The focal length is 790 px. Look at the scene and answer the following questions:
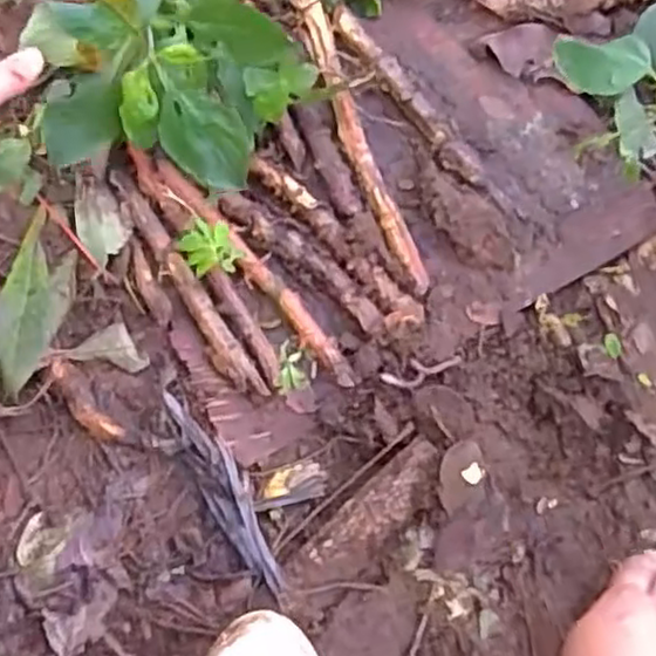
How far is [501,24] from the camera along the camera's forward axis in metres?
0.69

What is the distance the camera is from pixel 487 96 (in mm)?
687

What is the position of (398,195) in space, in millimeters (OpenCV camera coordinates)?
(63, -118, 690)

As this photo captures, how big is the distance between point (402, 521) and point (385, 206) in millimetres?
254

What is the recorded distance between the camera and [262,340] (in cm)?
66.5

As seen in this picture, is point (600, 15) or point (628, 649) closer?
point (628, 649)

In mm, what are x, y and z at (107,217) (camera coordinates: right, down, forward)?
(-195, -99, 692)

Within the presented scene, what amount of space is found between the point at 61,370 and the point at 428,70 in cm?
41.8

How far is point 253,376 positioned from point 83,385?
14.1 centimetres

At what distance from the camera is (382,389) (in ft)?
2.14

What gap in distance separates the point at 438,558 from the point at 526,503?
8.0cm

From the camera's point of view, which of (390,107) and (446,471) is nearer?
(446,471)

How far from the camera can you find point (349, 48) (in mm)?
698

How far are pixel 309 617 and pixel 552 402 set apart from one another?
0.25m

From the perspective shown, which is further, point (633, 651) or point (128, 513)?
point (128, 513)

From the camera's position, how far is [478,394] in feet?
2.17

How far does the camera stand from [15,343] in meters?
0.67

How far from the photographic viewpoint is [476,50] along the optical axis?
689 millimetres

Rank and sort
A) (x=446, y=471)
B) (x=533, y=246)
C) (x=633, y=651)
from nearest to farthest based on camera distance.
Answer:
(x=633, y=651) → (x=446, y=471) → (x=533, y=246)

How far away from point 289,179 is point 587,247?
0.852 feet

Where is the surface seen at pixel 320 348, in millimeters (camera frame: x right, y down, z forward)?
(-6, 15, 650)

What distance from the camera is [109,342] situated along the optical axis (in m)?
0.67

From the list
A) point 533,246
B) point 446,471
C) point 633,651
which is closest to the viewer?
point 633,651
